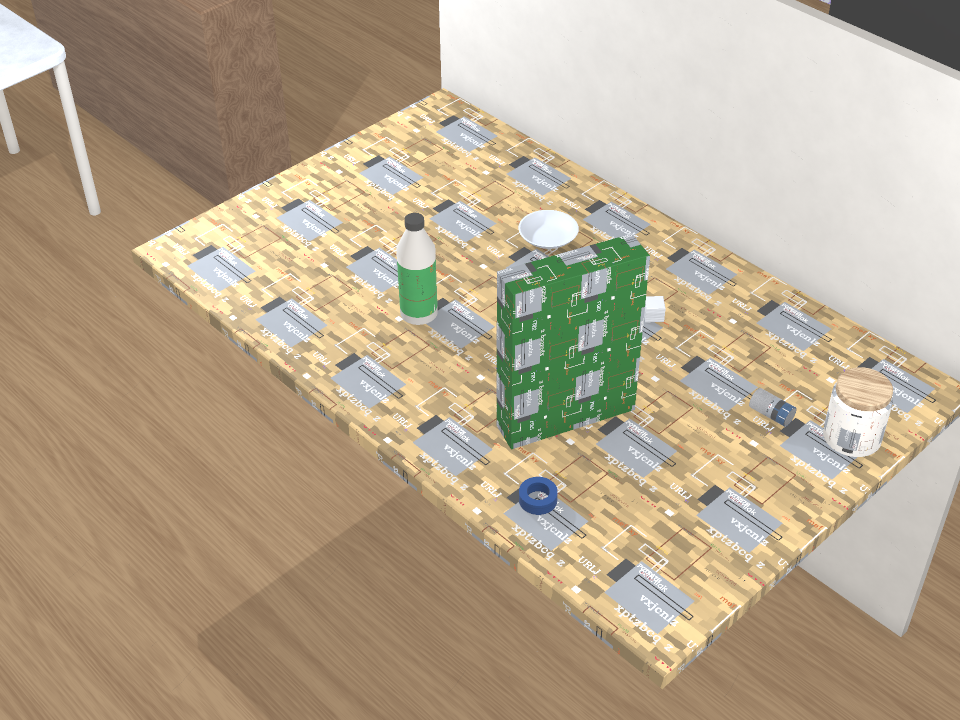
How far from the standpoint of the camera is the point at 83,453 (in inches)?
112.33

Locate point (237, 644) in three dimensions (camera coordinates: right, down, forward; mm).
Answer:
(-441, 517, 2506)

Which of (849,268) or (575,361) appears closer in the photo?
(575,361)

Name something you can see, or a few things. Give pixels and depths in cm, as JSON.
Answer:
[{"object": "battery", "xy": [772, 407], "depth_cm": 201.9}, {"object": "bottle", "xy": [416, 273], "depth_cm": 212.6}]

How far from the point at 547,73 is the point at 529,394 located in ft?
2.52

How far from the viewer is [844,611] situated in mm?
2550

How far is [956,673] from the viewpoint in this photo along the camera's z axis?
2450 mm

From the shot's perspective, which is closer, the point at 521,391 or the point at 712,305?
the point at 521,391

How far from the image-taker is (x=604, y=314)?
189.3 centimetres

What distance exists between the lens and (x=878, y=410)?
6.307 ft

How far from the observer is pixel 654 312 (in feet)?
7.17

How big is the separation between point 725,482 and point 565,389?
262mm

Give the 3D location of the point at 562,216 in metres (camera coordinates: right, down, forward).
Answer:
(0.142, -0.247, 2.374)

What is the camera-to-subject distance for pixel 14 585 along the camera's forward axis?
102.64 inches

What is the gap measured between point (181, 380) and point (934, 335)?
162.6 centimetres

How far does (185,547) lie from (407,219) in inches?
36.98

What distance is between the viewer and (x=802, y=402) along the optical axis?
6.779 ft

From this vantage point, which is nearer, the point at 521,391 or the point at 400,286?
the point at 521,391
